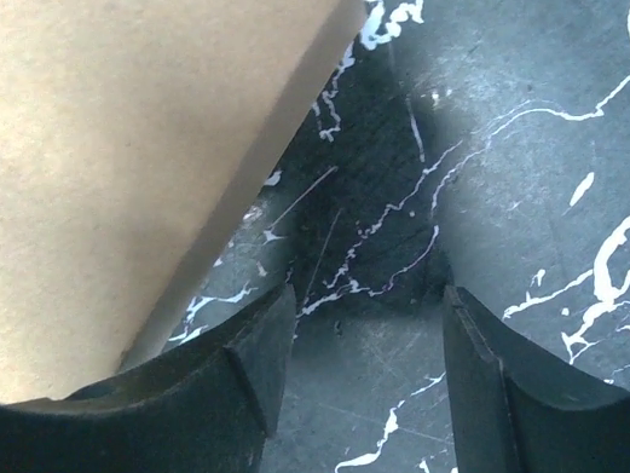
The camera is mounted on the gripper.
Question: Is the gap between the camera and the point at (232,261) smaller than 300 mm?
1: Yes 2: No
Answer: 1

Question: Estimate the distance between the camera and the point at (273,62).
1: 80 mm 2: 119 mm
Answer: 1

Question: Depth to the point at (265,68), please.
1: 151 mm 2: 81 mm
Answer: 2

Question: How far away does the point at (266,270) sit from the point where this was shot?
1: 313 mm 2: 155 mm
Answer: 2

Question: Could you estimate how far the point at (50,67) is from the camera?
1: 83 mm 2: 49 mm
Answer: 1

Question: Is the distance from the camera to the point at (585,449) smaller than the distance from the camera to the point at (510,104)?
1: No 2: Yes
Answer: 2

Question: Find the real distance, not the image one, between the point at (50,67) and the point at (266,270).
1: 59 mm 2: 119 mm 3: 84 mm 4: 169 mm
Answer: 3

Question: Estimate how far the point at (585,449) lies from the point at (232,261) in the physical scene.
1: 77 mm 2: 120 mm
Answer: 2

